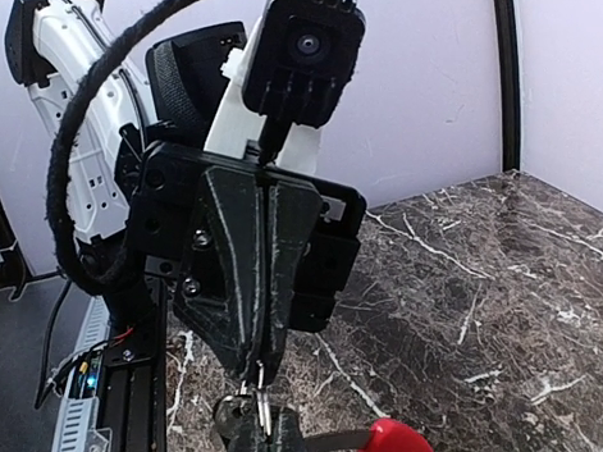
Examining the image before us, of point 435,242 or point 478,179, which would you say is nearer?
point 435,242

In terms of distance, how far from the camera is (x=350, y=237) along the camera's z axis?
201mm

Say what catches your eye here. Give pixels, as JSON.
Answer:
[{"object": "silver key", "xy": [231, 411]}, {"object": "ring", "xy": [266, 405]}]

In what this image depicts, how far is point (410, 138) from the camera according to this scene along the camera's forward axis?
803 millimetres

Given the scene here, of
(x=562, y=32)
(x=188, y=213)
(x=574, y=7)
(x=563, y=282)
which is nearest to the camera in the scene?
(x=188, y=213)

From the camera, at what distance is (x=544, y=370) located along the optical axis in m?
0.386

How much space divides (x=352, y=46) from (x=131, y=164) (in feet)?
0.673

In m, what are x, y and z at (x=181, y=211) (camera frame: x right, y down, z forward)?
(-0.049, -0.006, 0.174)

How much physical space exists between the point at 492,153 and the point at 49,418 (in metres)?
0.908

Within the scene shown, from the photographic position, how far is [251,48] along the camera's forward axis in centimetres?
15.5

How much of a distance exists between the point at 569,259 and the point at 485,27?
48.1 centimetres

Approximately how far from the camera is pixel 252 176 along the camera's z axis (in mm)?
166

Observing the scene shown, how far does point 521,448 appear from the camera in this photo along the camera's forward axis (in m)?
0.316

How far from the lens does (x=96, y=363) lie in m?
0.490

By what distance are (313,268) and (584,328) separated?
398 mm

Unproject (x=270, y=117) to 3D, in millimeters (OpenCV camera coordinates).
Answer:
(-11, -41, 161)

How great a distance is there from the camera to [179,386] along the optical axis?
451 millimetres

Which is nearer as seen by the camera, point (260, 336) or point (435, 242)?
point (260, 336)
